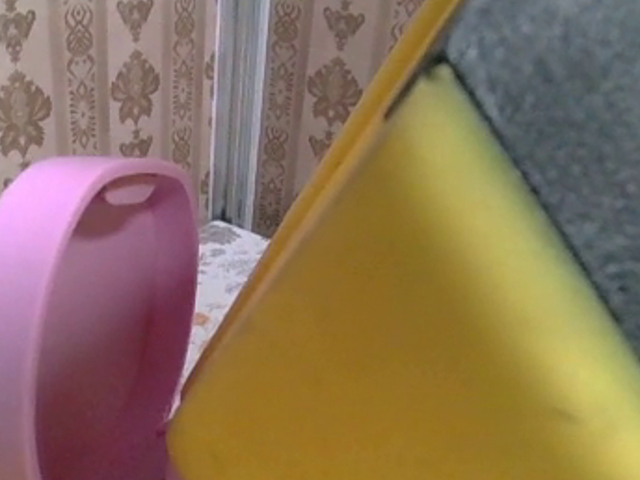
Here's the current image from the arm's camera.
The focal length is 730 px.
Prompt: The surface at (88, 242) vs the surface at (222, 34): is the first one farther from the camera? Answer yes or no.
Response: No

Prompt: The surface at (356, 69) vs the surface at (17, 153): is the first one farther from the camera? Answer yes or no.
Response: Yes

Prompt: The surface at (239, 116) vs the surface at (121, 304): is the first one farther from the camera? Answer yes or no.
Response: Yes

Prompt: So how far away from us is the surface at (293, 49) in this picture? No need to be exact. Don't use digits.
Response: Eight hundred eleven millimetres

